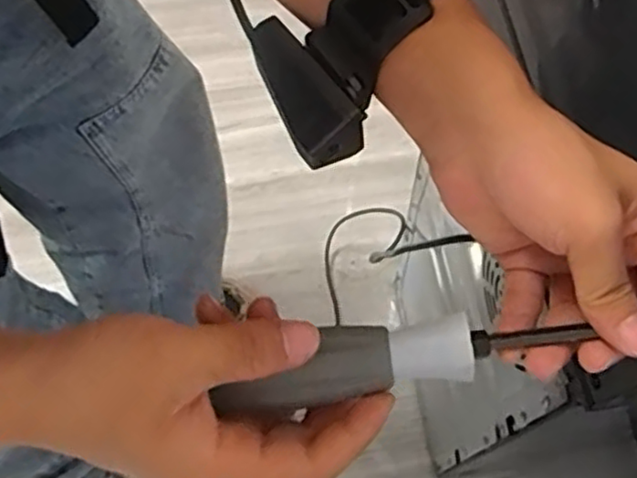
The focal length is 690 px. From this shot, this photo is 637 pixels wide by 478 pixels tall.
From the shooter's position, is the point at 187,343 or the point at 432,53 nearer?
the point at 187,343

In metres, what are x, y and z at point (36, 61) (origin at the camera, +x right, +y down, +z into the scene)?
(-0.227, -0.143, 0.566)

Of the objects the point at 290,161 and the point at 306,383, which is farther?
the point at 290,161

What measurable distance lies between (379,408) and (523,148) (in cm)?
11.5

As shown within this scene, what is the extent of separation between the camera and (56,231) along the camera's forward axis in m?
0.815

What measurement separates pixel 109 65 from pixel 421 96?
0.401m

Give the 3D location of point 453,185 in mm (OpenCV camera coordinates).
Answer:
(57, -23, 289)

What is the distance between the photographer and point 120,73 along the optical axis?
0.616m

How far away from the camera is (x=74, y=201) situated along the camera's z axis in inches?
30.25

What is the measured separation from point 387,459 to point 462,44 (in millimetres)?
909

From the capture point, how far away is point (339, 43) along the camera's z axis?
305 millimetres

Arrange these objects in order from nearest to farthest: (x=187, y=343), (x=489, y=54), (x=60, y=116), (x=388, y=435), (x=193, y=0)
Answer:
(x=187, y=343) < (x=489, y=54) < (x=60, y=116) < (x=388, y=435) < (x=193, y=0)

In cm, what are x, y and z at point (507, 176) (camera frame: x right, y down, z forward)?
(7.3, -2.4, 26.1)

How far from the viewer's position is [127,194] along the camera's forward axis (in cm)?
79.3

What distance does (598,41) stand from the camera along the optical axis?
0.314 metres

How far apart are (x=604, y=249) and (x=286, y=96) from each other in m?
0.151

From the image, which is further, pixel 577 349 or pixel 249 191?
pixel 249 191

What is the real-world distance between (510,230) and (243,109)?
108.3 centimetres

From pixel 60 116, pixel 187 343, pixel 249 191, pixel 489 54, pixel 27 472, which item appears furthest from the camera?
pixel 249 191

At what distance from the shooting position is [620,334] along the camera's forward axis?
255 mm

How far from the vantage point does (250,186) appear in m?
1.249

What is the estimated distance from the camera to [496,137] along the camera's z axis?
264mm

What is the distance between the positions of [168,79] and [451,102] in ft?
1.554
